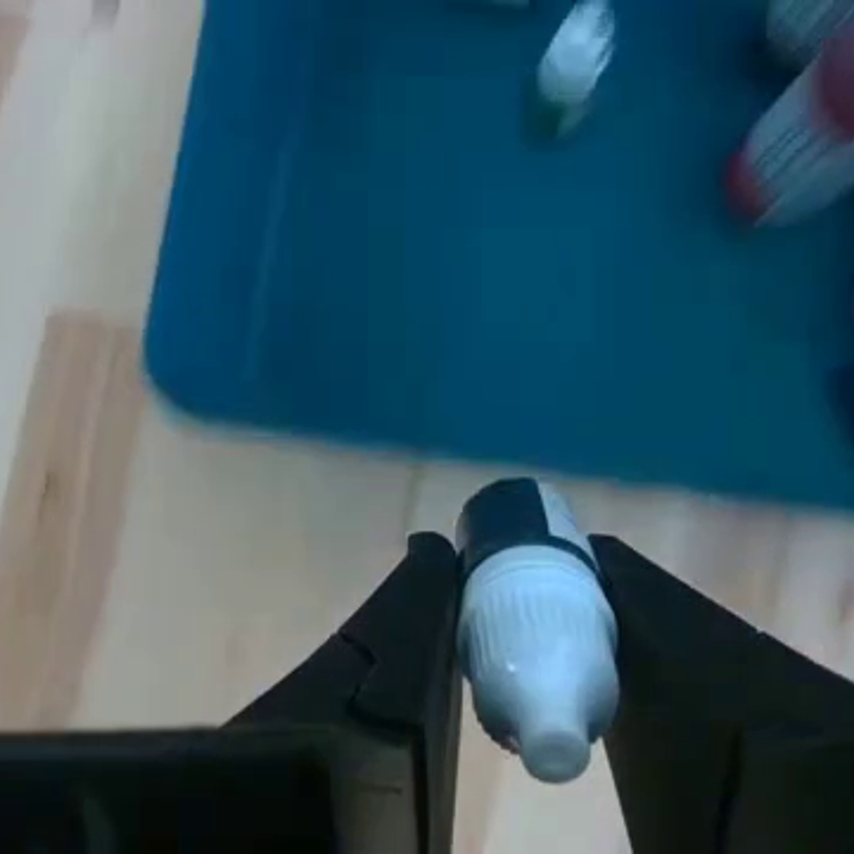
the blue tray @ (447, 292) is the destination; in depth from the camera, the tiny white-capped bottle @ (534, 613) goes farther
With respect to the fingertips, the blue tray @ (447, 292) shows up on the left side of the frame.
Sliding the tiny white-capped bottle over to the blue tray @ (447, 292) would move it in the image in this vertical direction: up.
